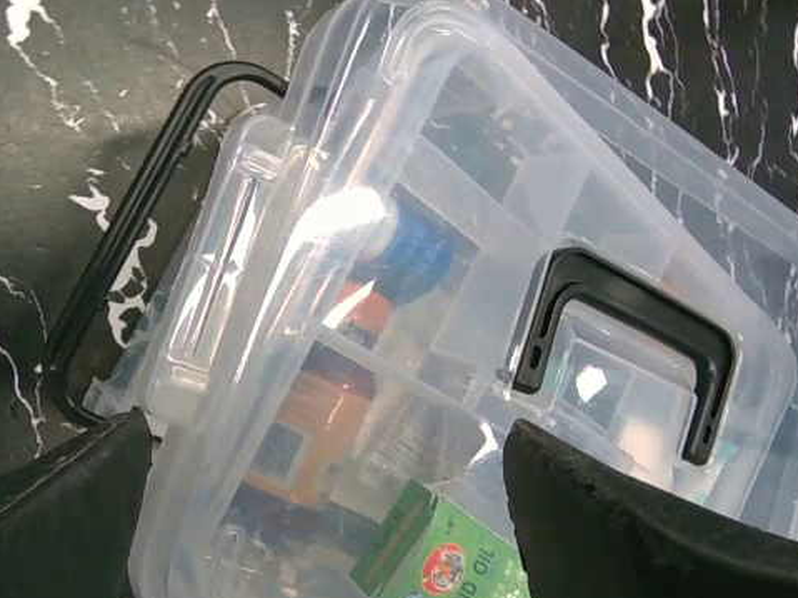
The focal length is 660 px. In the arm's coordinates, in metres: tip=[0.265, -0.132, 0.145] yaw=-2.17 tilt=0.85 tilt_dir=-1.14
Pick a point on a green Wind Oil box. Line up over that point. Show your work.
Green Wind Oil box: at (452, 577)
Where the gripper would land: (164, 347)
Offset right in the picture ≈ 0.044 m
Offset up in the picture ≈ -0.050 m
Picture right, in the arm's axes = (cos(yaw), sin(yaw)) = (cos(-2.17), sin(-2.17)) = (-0.564, -0.826)
Picture up, in the arm's axes = (-sin(yaw), cos(yaw)) = (0.826, -0.564)
Move = offset right * picture right + offset up * picture up = 0.044 * (-0.564, -0.826) + (-0.050) * (0.826, -0.564) = (-0.066, -0.008) m
Goal = tip + move = (0.265, -0.132) + (-0.066, -0.008) = (0.199, -0.140) m
Distance to move = sqrt((-0.066)^2 + (-0.008)^2) = 0.066 m
Lined up to begin with (within 0.02 m)? 0.066 >= 0.02, so no
